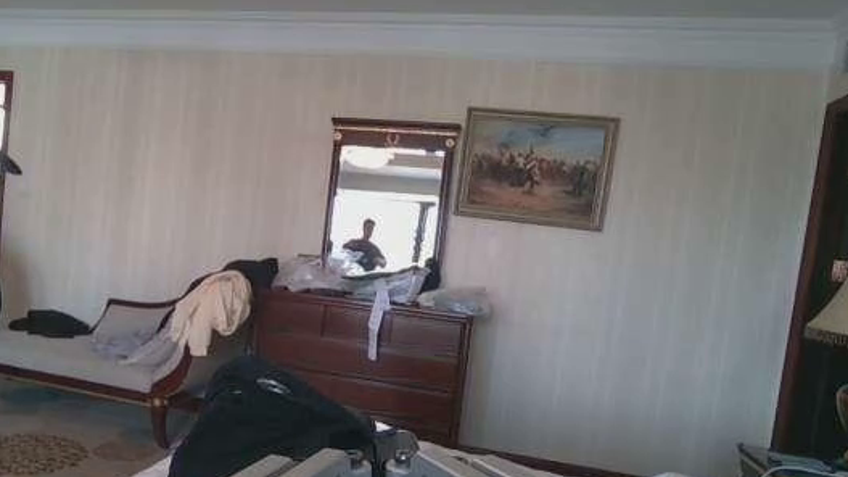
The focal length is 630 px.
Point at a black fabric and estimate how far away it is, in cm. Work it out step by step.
Position in the image: (39, 323)
Edges: (10, 323), (87, 323)
Size in pixels = 87 - 10 = 77 px
True size ≈ 49.1 cm
Distance = focal length × true size / size in pixels = 630 × 49.1 / 77 = 401.7 cm
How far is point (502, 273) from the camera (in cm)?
360.4
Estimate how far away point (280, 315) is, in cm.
343.0
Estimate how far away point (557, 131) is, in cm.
348.3
